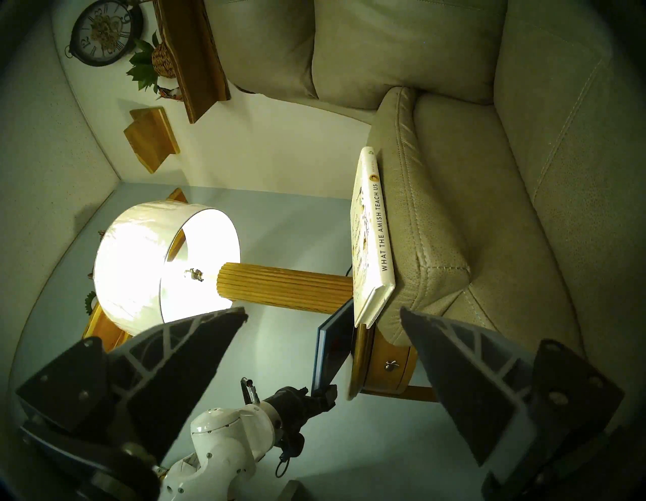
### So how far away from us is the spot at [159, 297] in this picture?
about 0.578 m

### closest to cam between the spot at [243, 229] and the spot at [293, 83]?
the spot at [293, 83]

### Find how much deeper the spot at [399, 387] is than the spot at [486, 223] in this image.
about 0.305 m

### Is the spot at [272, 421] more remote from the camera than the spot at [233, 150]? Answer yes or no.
no

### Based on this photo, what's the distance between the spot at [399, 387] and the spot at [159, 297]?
about 0.618 m

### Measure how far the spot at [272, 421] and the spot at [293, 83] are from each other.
about 0.703 m

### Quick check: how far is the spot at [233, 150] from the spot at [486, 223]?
about 1.432 m

